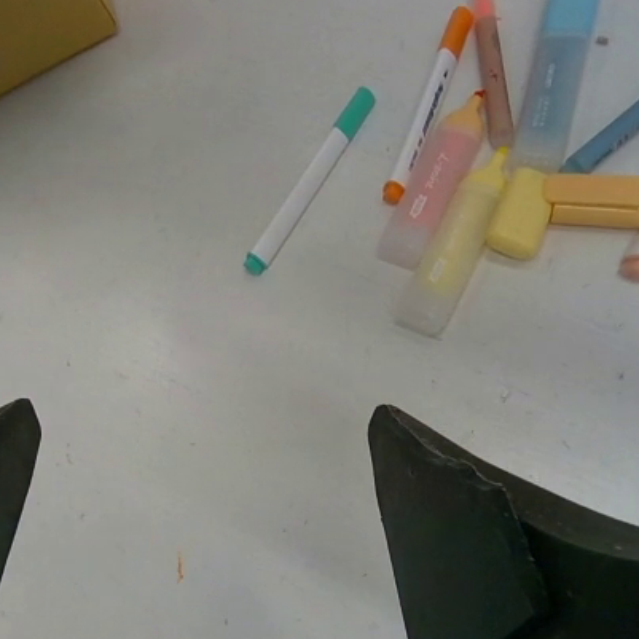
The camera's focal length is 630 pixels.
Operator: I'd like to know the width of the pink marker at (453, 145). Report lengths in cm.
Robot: Maybe 2.3 cm.
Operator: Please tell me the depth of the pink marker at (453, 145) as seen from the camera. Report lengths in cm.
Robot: That's 31.4 cm.
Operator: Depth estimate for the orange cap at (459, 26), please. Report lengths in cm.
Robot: I'd estimate 34.2 cm.
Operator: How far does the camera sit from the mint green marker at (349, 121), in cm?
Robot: Approximately 34.7 cm.
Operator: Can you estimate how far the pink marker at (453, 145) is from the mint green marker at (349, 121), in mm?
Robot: That's roughly 62 mm.
